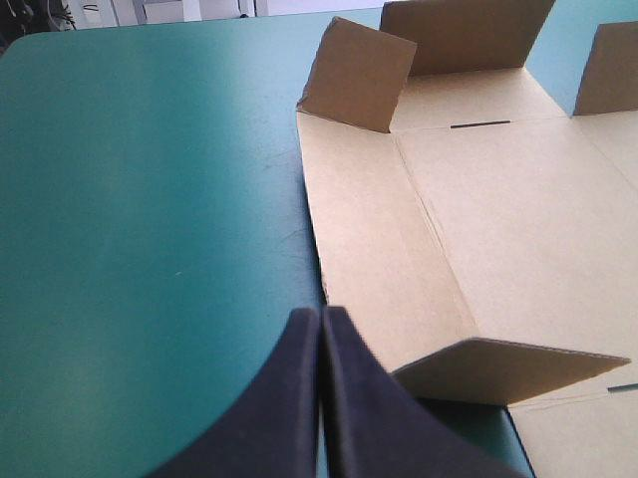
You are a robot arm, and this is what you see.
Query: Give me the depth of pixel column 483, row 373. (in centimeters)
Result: 23.7 centimeters
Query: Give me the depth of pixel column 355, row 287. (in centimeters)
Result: 34.4 centimeters
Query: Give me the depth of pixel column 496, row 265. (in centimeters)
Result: 35.8 centimeters
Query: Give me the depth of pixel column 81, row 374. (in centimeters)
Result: 30.0 centimeters
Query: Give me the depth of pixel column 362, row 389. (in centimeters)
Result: 8.0 centimeters
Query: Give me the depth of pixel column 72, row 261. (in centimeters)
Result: 36.9 centimeters
